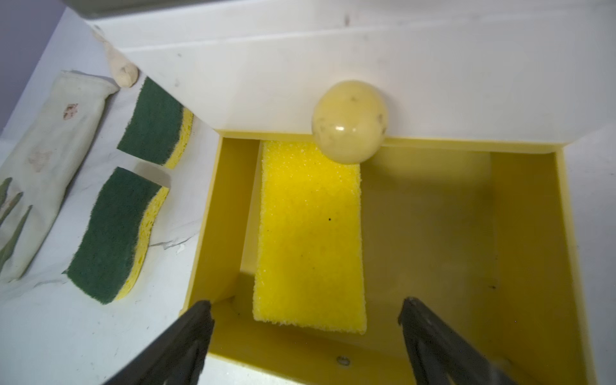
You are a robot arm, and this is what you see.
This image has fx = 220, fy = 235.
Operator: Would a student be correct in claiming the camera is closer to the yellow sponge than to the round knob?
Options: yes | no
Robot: no
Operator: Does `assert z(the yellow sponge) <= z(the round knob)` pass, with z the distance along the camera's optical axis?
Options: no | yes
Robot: no
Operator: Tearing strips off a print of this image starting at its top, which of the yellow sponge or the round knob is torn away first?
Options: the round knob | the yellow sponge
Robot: the round knob
